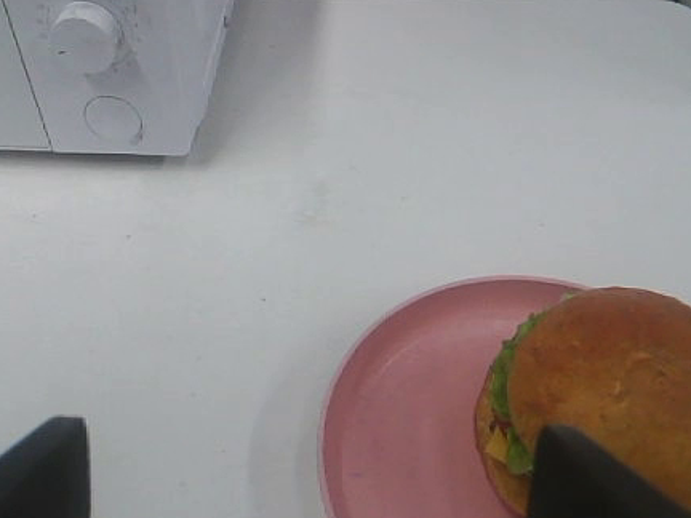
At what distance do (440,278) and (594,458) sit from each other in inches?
14.07

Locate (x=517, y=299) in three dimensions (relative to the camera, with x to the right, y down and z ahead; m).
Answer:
(0.090, 0.021, 0.423)

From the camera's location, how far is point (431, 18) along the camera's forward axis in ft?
2.18

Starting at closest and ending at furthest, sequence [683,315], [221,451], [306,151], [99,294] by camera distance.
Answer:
[683,315], [221,451], [99,294], [306,151]

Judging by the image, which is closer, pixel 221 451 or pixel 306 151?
pixel 221 451

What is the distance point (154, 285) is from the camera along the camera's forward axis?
0.46 meters

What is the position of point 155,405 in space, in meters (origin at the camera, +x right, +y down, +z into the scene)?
(-0.097, 0.075, 0.404)

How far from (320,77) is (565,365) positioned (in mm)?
366

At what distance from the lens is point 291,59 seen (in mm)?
624

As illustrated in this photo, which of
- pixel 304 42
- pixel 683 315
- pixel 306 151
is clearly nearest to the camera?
pixel 683 315

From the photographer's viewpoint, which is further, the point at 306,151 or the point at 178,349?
the point at 306,151

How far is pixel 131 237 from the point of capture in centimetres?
49.1

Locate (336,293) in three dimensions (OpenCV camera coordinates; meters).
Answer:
(-0.005, 0.020, 0.457)

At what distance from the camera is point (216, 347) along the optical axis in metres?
0.43

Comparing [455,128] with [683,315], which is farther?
[455,128]

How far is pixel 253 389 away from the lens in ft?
1.35

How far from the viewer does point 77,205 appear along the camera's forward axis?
510 mm

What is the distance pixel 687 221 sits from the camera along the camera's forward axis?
1.634 feet

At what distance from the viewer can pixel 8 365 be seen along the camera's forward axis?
422 mm

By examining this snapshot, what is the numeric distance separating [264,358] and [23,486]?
1.100 ft

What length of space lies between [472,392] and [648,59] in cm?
35.2

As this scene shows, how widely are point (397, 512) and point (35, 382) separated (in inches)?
7.88

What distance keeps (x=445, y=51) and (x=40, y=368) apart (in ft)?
1.27
